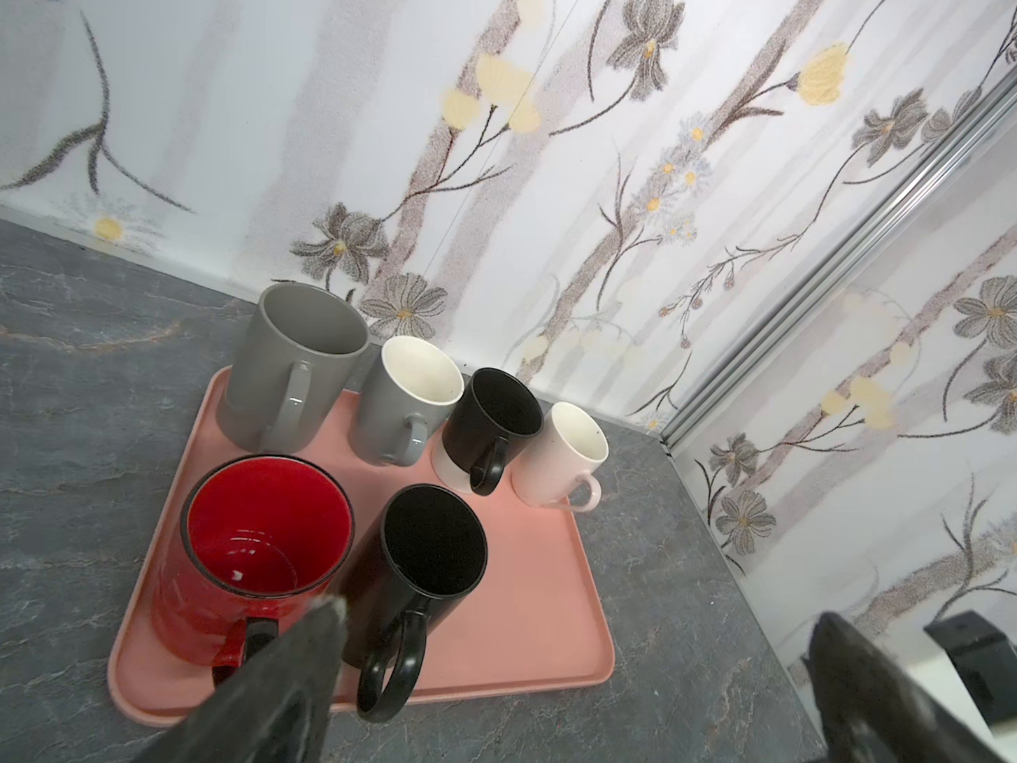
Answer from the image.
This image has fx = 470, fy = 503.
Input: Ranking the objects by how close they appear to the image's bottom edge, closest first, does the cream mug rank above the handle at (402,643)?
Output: No.
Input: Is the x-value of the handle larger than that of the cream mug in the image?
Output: No.
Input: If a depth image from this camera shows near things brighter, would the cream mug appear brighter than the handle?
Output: No.
